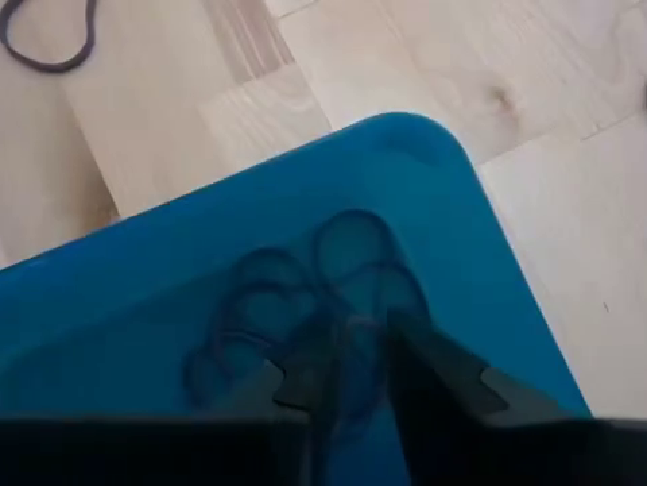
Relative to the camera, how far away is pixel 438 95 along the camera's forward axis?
188mm

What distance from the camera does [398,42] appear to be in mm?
191

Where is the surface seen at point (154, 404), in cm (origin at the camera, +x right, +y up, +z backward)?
(-4.4, -4.2, -11.3)

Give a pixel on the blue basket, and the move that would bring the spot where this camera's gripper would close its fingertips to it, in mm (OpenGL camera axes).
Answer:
(161, 272), offset (-52, 12, -3)

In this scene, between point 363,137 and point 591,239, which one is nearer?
point 363,137

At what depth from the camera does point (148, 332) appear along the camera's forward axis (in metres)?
0.112

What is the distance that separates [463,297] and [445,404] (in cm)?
4.9

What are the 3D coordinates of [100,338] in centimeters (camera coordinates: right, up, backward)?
(-5.6, -2.4, -10.9)

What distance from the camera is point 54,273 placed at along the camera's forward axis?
4.23 inches

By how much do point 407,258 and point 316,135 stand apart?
86mm

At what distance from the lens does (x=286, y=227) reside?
0.115m

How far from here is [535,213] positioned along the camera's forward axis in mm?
180

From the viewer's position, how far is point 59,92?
7.23 inches

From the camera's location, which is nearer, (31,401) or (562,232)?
(31,401)

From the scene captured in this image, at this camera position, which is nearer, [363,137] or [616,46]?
[363,137]

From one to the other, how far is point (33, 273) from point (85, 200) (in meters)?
0.078

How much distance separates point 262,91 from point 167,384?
12.5 centimetres

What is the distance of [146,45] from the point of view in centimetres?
18.8
